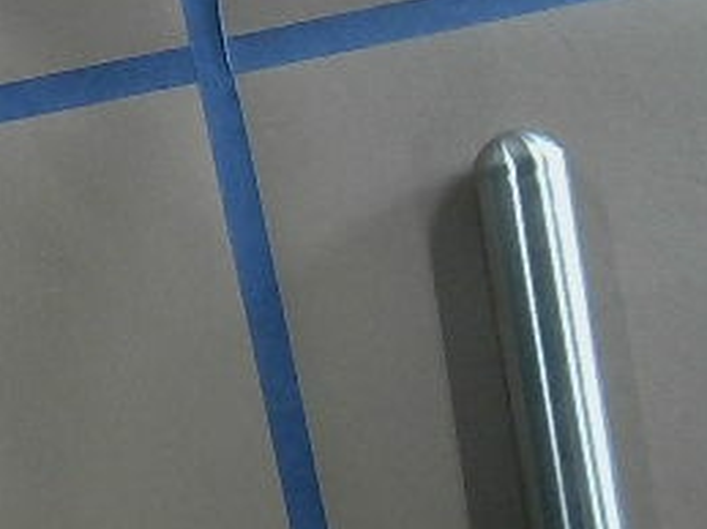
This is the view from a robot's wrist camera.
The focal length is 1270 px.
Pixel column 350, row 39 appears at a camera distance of 33.9 centimetres.
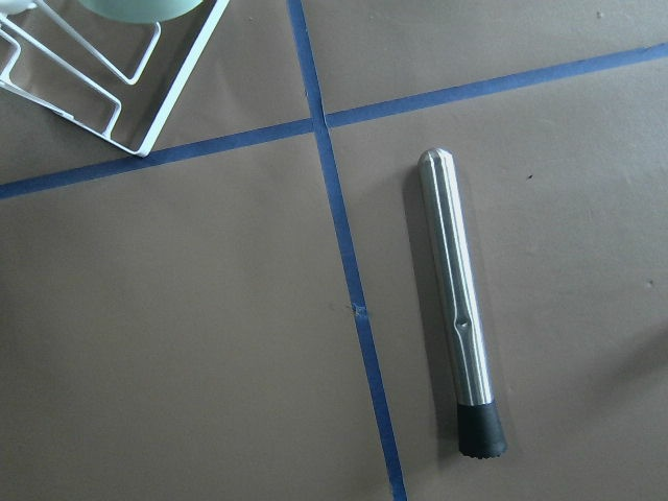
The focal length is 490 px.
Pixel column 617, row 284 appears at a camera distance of 34.3 centimetres.
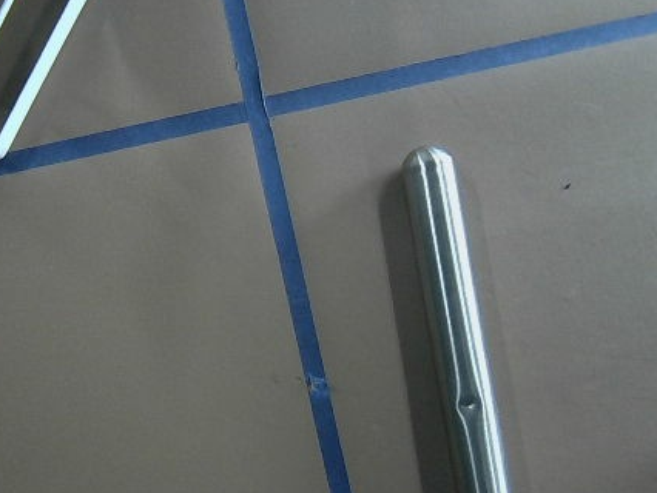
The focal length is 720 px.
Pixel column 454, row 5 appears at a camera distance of 34.7 centimetres.
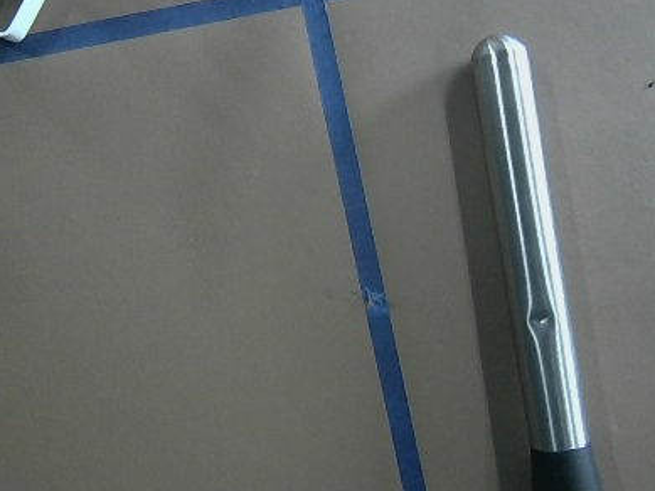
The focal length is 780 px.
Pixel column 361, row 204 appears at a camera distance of 33.5 centimetres.
